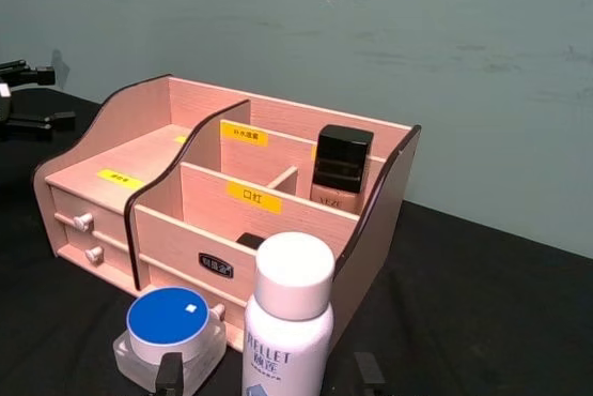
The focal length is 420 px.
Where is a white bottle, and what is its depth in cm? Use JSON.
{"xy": [287, 320], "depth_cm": 18.6}
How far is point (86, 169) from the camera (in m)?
0.387
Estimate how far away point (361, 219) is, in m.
0.279
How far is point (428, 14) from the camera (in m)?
0.433
